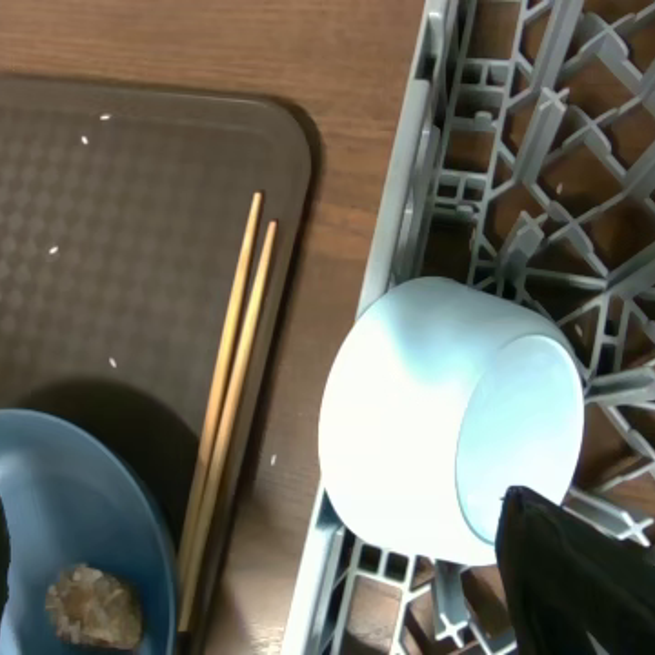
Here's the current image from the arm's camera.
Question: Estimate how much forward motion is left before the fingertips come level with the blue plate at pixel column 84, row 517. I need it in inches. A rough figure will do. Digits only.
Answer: 8

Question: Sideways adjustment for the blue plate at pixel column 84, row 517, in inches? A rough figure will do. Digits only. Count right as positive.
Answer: -4

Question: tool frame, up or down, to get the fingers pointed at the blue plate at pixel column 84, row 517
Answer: down

